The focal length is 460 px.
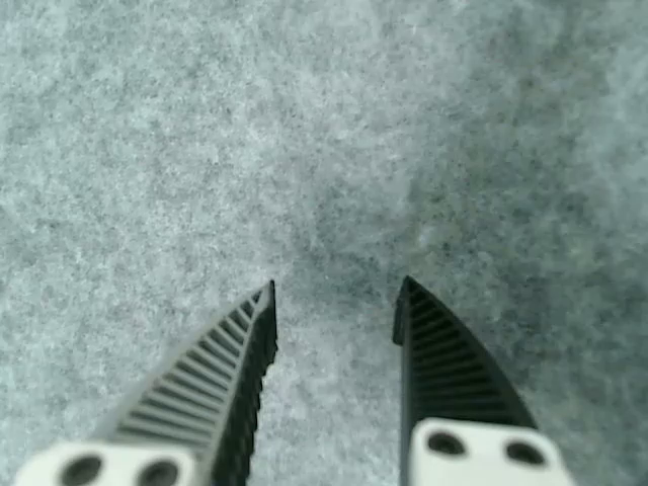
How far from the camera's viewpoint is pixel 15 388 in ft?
0.484

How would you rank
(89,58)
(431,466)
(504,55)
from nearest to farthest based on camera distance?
(431,466)
(504,55)
(89,58)

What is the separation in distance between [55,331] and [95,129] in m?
0.063

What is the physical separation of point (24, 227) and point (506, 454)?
0.145 m

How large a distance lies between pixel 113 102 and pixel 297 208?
6.4cm

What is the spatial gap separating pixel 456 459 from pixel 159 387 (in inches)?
2.08

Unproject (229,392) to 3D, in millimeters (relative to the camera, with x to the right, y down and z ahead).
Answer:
(-16, 28, 85)

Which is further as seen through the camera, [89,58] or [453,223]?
[89,58]

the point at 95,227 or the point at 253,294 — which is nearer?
the point at 253,294

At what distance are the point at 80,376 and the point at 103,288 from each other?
29 millimetres

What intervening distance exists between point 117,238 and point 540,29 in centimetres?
12.4

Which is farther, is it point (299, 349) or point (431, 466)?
point (299, 349)

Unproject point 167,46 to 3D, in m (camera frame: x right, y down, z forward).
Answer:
(-0.042, -0.054, 0.131)

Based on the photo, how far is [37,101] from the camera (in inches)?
5.56

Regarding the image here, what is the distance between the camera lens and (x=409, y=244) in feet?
0.382

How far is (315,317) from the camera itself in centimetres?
12.3

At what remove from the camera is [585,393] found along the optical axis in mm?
109

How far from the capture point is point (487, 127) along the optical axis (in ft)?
0.366

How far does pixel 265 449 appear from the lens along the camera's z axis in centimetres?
12.7

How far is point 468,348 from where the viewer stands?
95 millimetres

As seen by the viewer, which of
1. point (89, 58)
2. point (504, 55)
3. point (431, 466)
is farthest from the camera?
point (89, 58)

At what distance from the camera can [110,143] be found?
0.446ft

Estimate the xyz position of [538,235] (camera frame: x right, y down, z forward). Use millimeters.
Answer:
(53, -1, 110)
